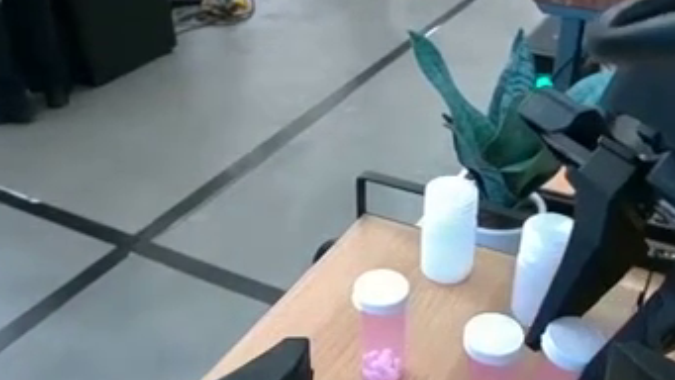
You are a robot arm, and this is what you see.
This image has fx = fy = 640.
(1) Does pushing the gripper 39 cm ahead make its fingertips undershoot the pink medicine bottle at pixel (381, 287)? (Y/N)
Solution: N
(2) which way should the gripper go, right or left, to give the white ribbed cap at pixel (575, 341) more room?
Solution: Left
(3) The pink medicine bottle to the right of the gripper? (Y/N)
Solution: N
